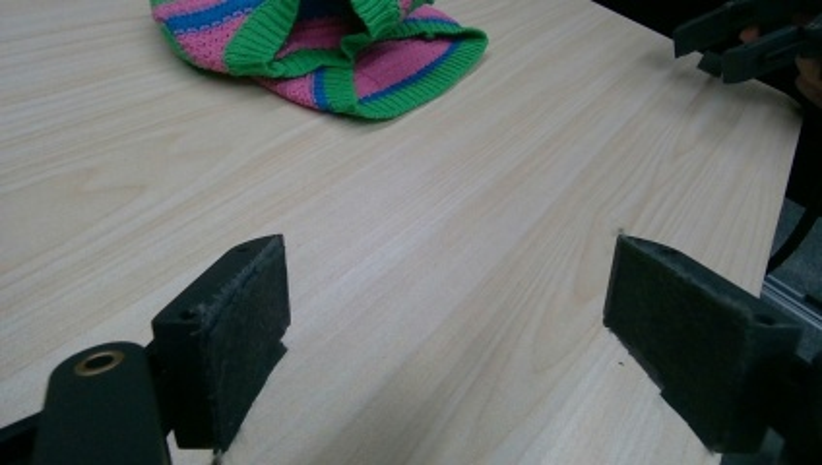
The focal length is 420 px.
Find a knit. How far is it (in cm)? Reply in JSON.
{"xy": [320, 49], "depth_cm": 25.3}
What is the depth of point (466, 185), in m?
0.217
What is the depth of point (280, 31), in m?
0.226
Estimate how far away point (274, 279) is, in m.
0.083
